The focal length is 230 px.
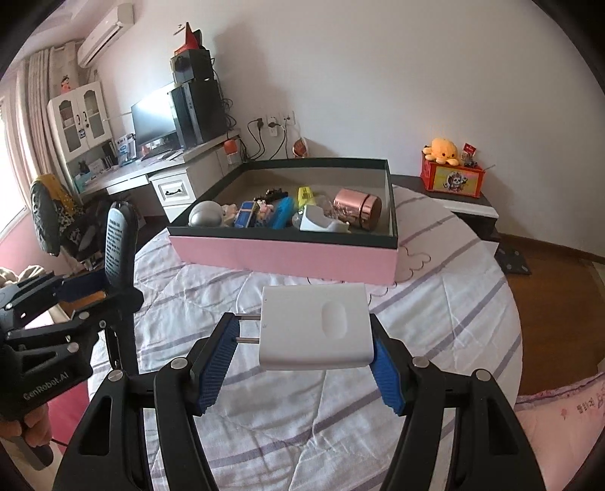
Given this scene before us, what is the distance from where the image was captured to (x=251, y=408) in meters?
0.147

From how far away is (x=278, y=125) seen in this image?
1198 millimetres

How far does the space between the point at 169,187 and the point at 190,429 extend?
48.49 inches

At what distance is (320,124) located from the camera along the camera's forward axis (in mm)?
1137

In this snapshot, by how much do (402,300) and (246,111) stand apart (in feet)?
4.606

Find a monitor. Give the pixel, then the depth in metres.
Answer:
[155, 121], 1.166 metres

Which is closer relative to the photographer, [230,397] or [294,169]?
[230,397]

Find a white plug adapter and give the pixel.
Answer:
[315,327]

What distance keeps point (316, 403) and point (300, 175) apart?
37.2 centimetres

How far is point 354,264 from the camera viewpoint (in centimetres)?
21.9

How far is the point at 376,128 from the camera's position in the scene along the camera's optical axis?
1064 millimetres

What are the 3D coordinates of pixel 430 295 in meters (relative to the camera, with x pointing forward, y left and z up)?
(0.200, -0.130, -0.036)

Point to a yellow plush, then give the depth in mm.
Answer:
(442, 150), 867 mm

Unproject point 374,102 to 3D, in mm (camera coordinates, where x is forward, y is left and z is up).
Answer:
(974, -403, 817)

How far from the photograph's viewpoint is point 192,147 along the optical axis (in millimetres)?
1041

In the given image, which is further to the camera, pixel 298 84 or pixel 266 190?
pixel 298 84

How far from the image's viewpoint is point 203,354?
7.7 centimetres

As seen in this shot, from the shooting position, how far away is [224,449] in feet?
0.394

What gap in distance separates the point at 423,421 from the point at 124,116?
2.415 meters

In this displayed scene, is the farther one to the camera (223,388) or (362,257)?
(362,257)

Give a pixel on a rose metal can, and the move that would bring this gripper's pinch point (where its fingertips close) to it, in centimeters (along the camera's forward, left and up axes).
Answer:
(357, 208), offset (13.9, -7.0, 9.7)
